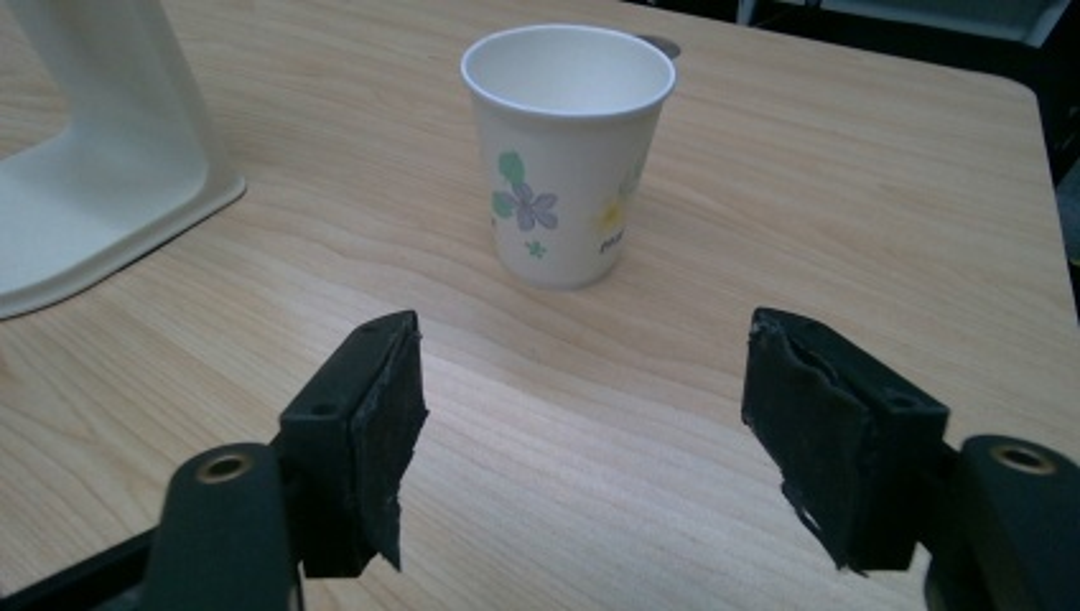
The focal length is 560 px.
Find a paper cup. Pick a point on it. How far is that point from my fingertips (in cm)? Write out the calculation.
Where the fingertips would meet: at (582, 337), depth ~ 11.2 cm
Paper cup: at (569, 154), depth ~ 17.7 cm
Forward = object depth - fingertip depth = 17.7 - 11.2 = 6.5 cm
Right of the fingertips ~ 0.1 cm
Down from the fingertips ~ -5.5 cm
Total distance = sqrt(forward**2 + right**2 + down**2) = sqrt(6.5**2 + 0.1**2 + (-5.5)**2) = 8.5 cm
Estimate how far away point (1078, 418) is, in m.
0.192
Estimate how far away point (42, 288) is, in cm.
20.9
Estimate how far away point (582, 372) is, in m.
0.199
